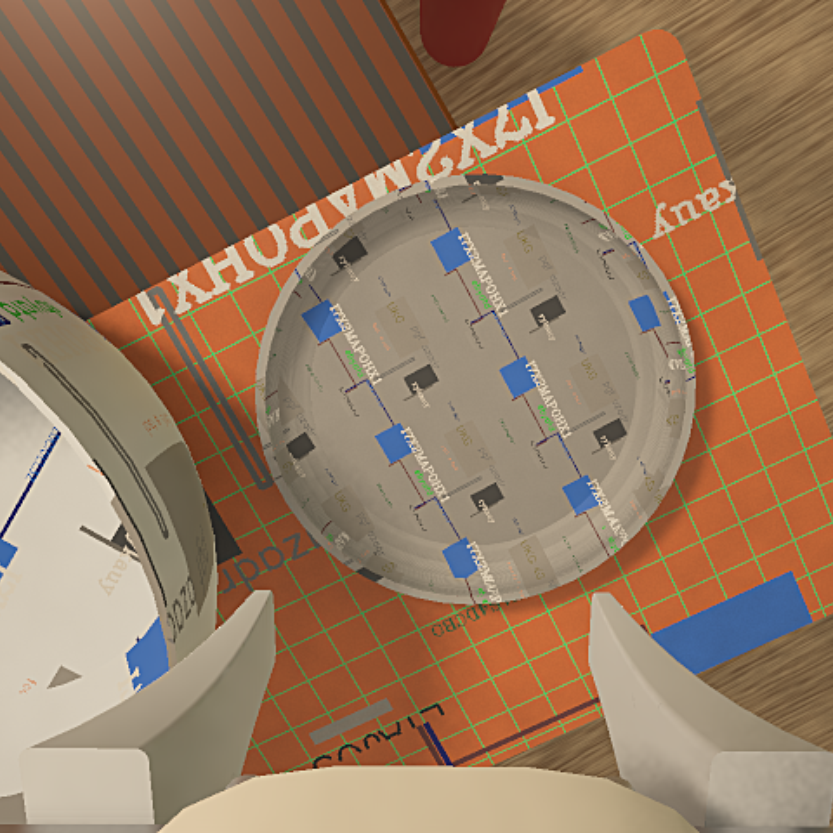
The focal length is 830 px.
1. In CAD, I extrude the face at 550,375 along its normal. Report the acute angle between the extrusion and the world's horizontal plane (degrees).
90 degrees
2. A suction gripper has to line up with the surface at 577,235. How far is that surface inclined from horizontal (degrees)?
34 degrees
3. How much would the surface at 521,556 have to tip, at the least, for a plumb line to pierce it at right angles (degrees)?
31 degrees
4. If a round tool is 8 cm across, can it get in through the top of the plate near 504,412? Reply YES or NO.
YES
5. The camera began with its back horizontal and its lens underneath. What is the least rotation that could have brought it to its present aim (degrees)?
14 degrees
